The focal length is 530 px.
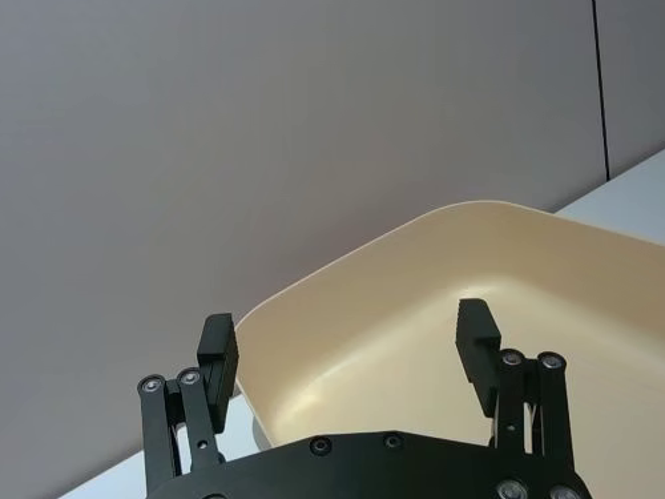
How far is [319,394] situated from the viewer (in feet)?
1.183

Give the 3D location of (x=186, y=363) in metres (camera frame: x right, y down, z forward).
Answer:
(-0.105, 0.082, 0.377)

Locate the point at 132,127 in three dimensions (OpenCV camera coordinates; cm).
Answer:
(-12.0, -7.3, 30.7)

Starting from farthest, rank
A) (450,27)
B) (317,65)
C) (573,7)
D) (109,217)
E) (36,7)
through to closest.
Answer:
(573,7), (450,27), (317,65), (109,217), (36,7)

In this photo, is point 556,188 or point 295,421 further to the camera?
point 556,188

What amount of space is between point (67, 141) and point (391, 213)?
0.807ft

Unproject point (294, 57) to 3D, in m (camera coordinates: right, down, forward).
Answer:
(-0.025, -0.129, 0.346)

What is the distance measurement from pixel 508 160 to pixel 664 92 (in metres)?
0.256

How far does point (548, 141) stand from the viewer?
0.507m

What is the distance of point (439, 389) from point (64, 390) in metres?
0.243

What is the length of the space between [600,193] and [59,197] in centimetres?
49.0

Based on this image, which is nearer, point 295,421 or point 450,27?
point 295,421

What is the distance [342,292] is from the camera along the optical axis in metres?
0.377

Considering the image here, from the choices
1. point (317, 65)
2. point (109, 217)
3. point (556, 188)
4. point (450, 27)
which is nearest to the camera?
point (109, 217)

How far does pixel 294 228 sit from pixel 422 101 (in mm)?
144

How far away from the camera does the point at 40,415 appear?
33.3 cm

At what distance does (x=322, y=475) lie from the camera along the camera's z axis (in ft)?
0.391

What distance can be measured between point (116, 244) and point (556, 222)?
29.9 cm

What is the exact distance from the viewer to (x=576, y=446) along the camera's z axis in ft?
0.962

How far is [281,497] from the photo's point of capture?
11.5 centimetres

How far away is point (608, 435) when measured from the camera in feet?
0.978

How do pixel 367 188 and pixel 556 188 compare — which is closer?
pixel 367 188

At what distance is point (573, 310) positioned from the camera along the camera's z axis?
0.382 m
